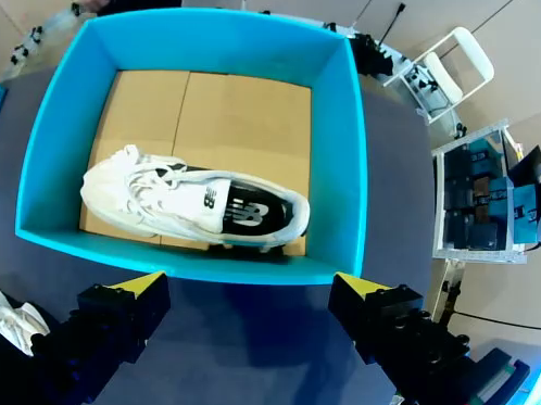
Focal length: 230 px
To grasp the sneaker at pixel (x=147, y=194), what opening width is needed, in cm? About 6.9 centimeters.
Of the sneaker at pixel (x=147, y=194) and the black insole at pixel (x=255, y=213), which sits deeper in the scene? The black insole.
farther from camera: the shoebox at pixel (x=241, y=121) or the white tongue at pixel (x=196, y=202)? The shoebox.
